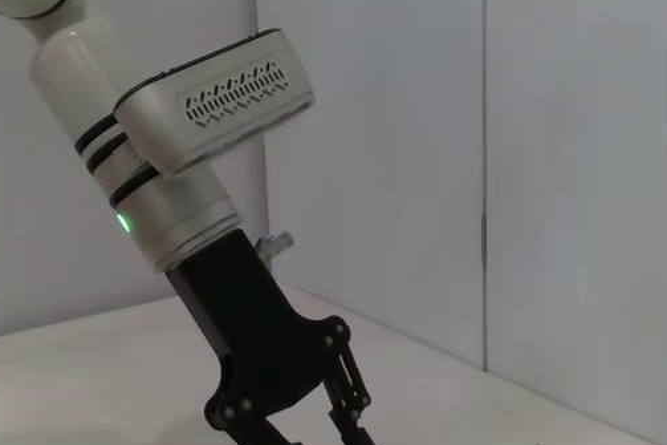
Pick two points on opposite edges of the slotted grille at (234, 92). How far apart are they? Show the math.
True size: about 1.7 cm
Edge pixels: (228, 78), (241, 108)
Size in the image = sqrt((241 - 228)^2 + (108 - 78)^2) = 33 px
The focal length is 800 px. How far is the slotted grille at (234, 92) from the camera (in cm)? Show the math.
Distance from the camera = focal length * true size / size in the image = 800 * 1.7 / 33 = 41.2 cm
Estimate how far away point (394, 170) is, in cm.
85.6
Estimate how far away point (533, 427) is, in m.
0.675
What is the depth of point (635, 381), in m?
0.644
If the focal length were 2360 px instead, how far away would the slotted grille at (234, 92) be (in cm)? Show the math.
Distance from the camera = focal length * true size / size in the image = 2360 * 1.7 / 33 = 121.6 cm
